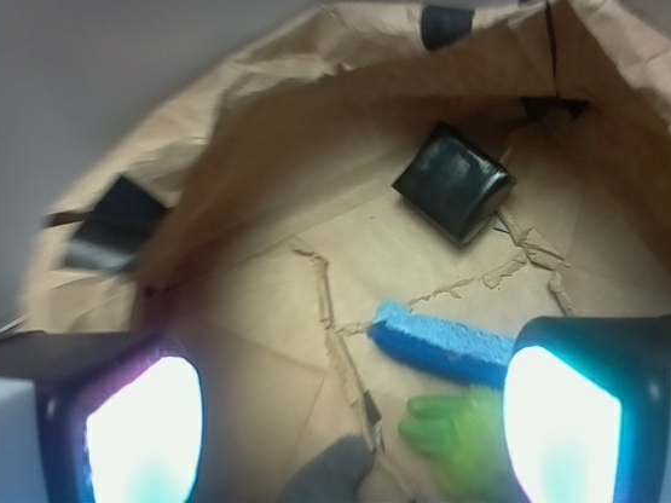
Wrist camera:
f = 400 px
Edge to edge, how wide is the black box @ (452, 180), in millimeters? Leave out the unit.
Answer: 48
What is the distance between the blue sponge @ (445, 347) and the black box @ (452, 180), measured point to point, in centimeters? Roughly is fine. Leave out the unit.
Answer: 8
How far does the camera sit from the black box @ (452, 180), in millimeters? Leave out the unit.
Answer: 194
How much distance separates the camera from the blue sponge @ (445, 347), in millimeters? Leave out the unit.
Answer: 164
